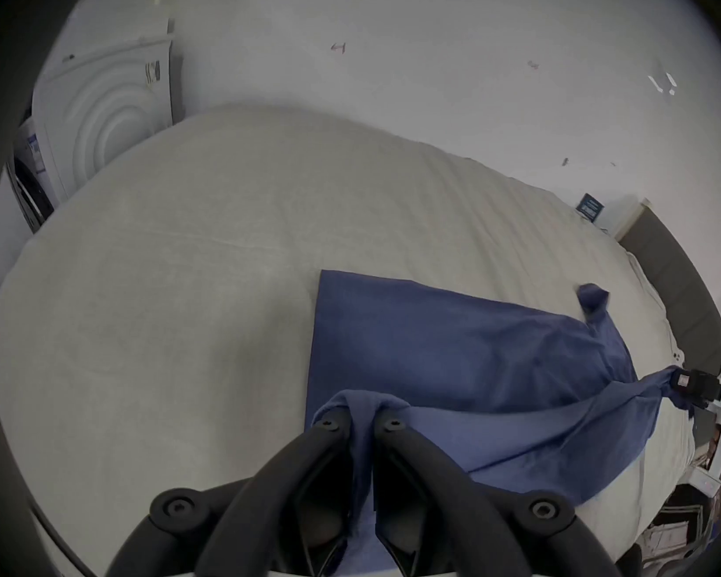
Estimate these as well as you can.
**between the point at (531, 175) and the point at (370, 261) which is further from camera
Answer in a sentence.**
Between the point at (531, 175) and the point at (370, 261), the object deeper in the scene is the point at (531, 175).

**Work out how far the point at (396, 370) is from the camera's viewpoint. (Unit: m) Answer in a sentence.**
Relative to the camera, the point at (396, 370) sits at a depth of 0.21 metres.

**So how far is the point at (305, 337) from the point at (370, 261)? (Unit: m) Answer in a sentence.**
Going straight from the point at (305, 337) to the point at (370, 261) covers 0.12 metres.

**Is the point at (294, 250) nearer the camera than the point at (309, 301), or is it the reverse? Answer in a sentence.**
Weighing the point at (294, 250) against the point at (309, 301) for camera distance, the nearer is the point at (309, 301).

